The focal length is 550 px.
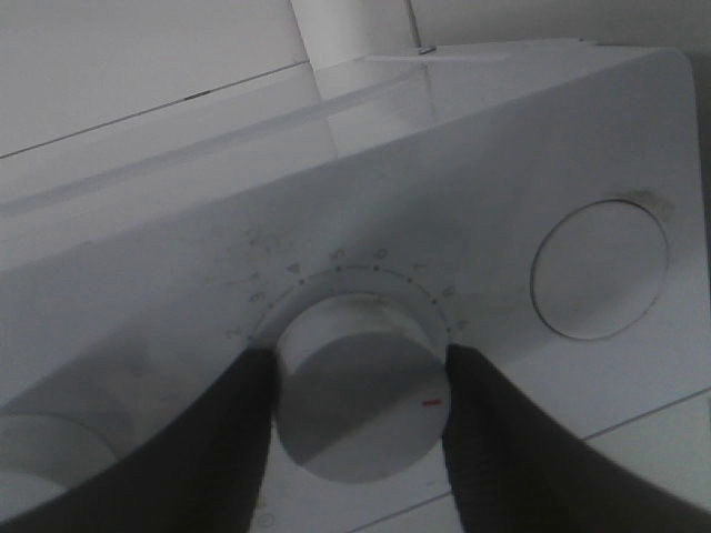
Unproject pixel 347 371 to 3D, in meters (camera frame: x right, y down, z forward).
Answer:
(-0.002, 0.024, 0.106)

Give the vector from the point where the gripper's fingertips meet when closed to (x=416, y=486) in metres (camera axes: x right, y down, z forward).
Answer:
(0.016, 0.034, 0.030)

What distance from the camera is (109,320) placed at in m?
0.121

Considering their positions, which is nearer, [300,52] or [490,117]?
[490,117]

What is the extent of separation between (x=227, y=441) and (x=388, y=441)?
3.7 cm

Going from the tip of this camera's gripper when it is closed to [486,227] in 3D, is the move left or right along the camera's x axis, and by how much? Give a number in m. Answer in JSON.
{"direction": "right", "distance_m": 0.030}

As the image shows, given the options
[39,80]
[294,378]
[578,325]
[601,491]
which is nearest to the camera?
[601,491]

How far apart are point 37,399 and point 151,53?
784 millimetres

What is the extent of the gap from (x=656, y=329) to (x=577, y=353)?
0.078 ft

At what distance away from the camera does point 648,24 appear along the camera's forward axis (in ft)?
0.491

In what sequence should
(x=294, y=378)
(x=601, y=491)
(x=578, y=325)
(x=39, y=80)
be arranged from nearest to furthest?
(x=601, y=491) → (x=294, y=378) → (x=578, y=325) → (x=39, y=80)

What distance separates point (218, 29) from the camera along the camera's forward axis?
32.08 inches

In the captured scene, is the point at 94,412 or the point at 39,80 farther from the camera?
the point at 39,80

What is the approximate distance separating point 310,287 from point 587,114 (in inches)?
2.94

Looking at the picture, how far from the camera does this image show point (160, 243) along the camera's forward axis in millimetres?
119

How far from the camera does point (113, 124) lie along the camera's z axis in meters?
0.834

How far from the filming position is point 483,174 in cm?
12.7

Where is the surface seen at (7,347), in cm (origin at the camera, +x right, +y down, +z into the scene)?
(-7.4, 2.2, 11.9)

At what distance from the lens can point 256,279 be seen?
12.4cm

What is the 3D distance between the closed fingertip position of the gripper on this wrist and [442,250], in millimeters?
37

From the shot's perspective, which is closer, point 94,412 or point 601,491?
point 601,491

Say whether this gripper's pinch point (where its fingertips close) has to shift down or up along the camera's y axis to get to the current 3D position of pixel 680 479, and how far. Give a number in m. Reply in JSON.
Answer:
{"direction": "down", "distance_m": 0.040}

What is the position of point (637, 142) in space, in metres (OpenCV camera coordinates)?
(0.067, -0.024, 0.132)

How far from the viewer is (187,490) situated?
0.068 meters

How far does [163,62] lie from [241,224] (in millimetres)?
786

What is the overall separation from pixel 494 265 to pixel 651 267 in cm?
4.4

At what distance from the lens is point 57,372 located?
12.2cm
